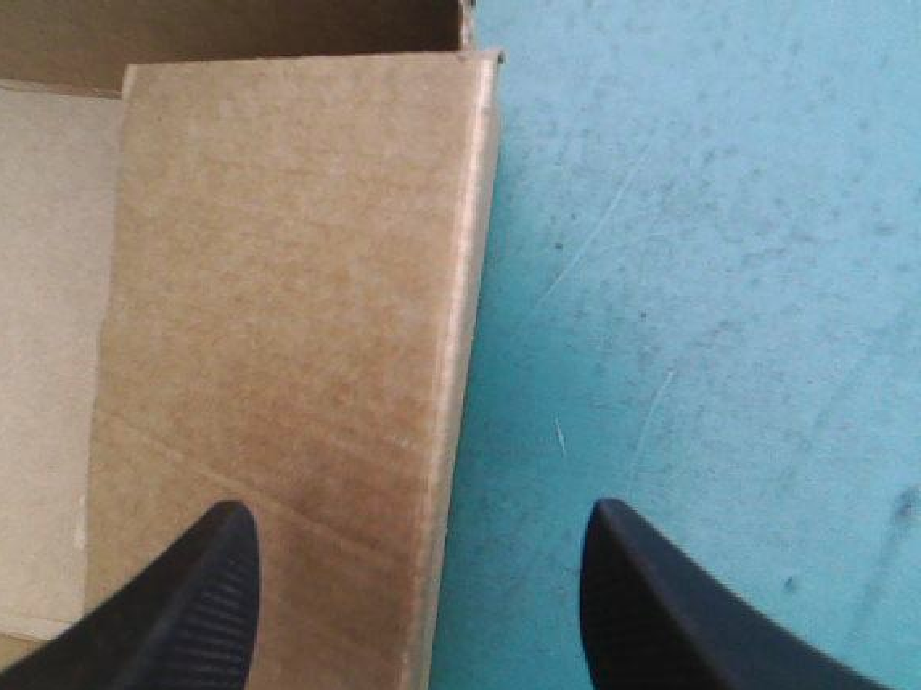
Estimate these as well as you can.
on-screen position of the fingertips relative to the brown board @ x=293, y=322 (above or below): below
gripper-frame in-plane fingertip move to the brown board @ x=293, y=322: 2.3 centimetres left / 2.4 centimetres up
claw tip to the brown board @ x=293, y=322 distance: 5.3 centimetres
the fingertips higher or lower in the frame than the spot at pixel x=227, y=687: higher
